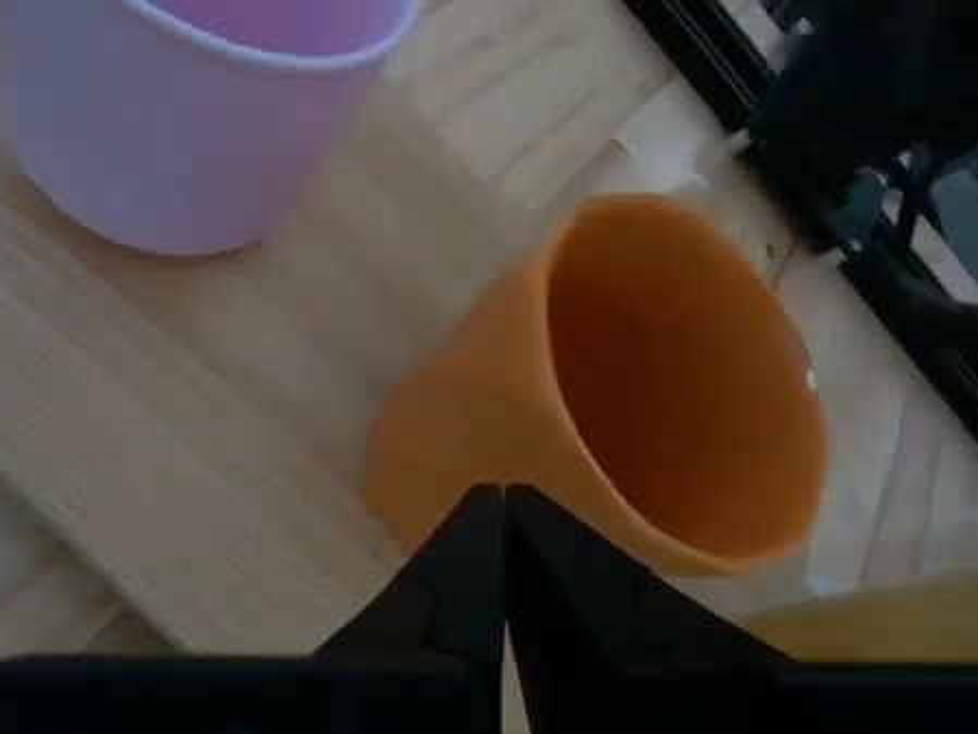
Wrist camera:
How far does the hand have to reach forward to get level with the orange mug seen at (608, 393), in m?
0.114

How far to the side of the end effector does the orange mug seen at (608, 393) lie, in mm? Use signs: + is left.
-43

